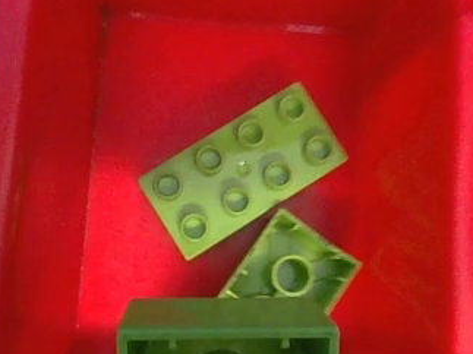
Input: To push the green lego at x=208, y=190 away from the green brick at x=293, y=262, which side of the green lego at x=208, y=190 does my hand go on, right or left, from the camera's view?
Output: right
Input: Picture this frame reflected across its horizontal center line. On which side of the green brick at x=293, y=262, left or right, does the green lego at x=208, y=190 land?
Output: left
